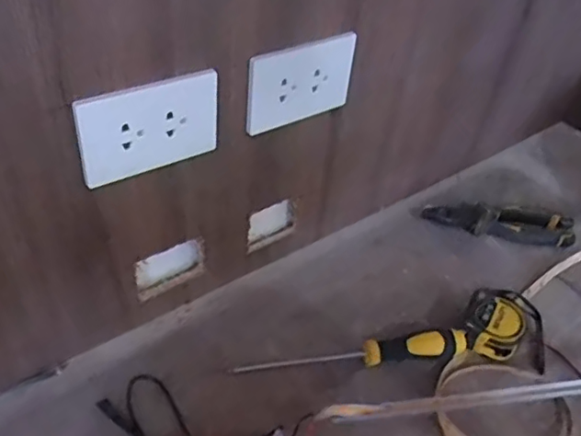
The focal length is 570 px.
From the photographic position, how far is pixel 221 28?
0.459m

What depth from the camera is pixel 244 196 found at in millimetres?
602

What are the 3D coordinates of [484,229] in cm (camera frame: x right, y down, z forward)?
(26.2, 1.5, 77.2)

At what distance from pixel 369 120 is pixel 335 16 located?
162 millimetres

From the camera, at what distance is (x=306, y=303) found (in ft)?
2.147

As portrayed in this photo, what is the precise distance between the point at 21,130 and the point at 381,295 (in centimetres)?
44.5

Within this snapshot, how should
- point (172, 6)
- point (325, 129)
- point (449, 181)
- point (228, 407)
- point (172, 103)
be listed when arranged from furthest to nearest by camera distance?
point (449, 181)
point (325, 129)
point (228, 407)
point (172, 103)
point (172, 6)

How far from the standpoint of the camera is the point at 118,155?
46.5 centimetres

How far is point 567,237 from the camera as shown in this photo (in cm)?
76.7

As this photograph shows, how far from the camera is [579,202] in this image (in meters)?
0.888

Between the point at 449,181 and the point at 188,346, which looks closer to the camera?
the point at 188,346

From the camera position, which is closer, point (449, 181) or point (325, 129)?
point (325, 129)

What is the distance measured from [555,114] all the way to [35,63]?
83.9 cm

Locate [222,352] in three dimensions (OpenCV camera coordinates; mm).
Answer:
(-72, 142, 602)

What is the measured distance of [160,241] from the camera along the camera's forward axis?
1.836 ft

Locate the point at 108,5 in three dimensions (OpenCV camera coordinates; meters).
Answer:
(-0.127, -0.148, 0.398)

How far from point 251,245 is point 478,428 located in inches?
12.12

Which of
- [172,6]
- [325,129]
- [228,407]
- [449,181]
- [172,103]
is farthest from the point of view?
[449,181]

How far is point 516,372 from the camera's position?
614 millimetres

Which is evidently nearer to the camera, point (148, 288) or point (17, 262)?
point (17, 262)

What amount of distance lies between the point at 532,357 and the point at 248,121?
0.406m

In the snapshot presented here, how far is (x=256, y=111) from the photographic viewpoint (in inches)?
20.93

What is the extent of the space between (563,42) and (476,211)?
31.0cm
